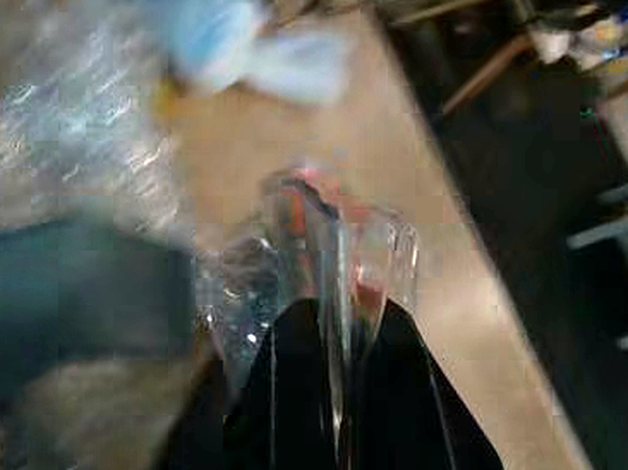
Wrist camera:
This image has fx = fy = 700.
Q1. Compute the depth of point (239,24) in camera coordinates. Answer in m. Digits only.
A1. 0.293

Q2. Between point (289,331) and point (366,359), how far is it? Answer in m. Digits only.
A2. 0.010

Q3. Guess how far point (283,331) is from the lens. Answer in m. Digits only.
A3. 0.090

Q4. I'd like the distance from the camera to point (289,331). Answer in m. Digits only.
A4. 0.090

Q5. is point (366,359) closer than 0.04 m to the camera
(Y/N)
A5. N

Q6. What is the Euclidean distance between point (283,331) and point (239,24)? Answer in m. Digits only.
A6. 0.228

